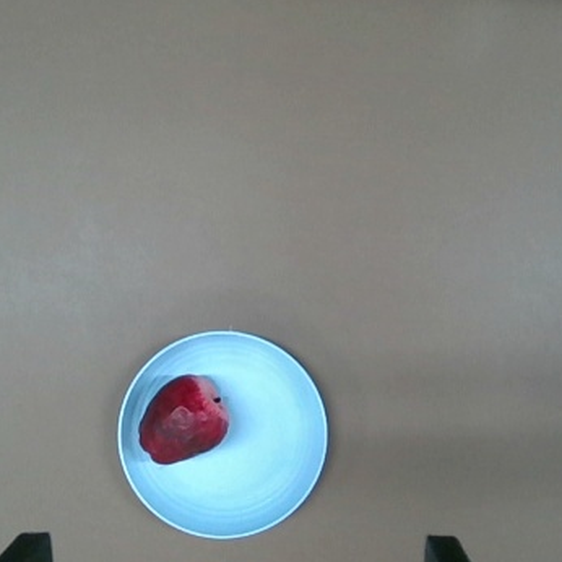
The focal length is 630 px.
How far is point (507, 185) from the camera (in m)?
0.628
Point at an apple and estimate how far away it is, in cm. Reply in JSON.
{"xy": [184, 418], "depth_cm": 54.5}
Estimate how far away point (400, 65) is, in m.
0.621
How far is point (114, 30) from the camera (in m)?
0.610
